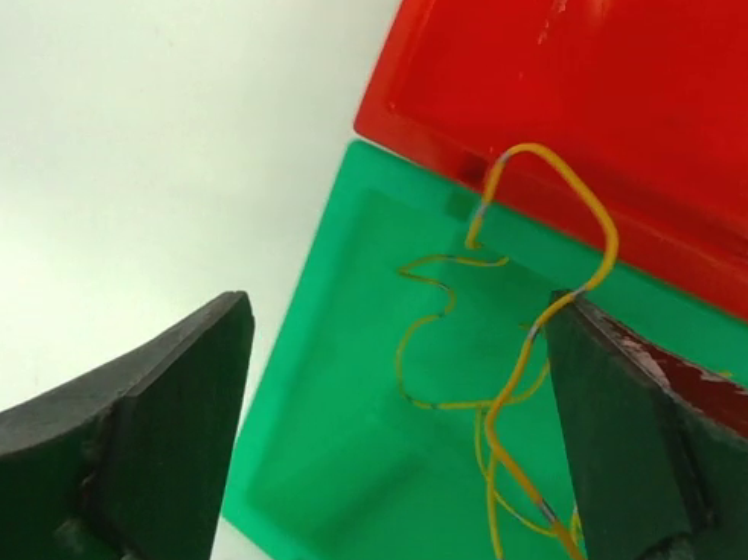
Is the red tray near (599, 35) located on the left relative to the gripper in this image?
no
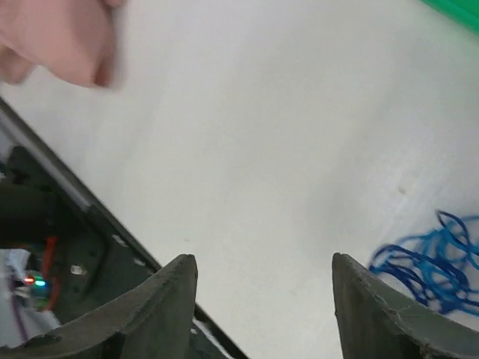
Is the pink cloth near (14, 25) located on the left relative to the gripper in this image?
yes
